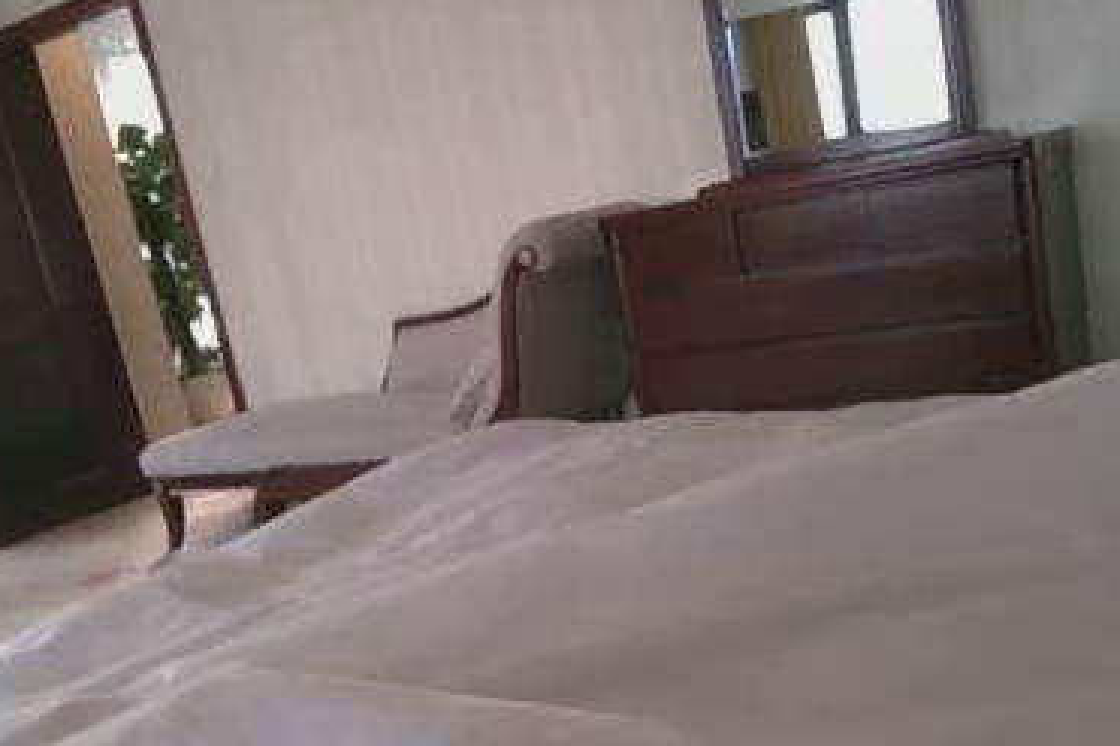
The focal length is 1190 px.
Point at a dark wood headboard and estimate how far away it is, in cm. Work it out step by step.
Location: (907, 276)
Edges: (626, 296), (1074, 256)
Size in the image = sqrt((1074 - 626)^2 + (296 - 256)^2) = 450 px
Actual size ≈ 114.7 cm
Depth = focal length * actual size / size in the image = 1190 * 114.7 / 450 = 303.3 cm
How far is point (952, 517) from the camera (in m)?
0.54
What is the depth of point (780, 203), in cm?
297.2
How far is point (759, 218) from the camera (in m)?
3.02
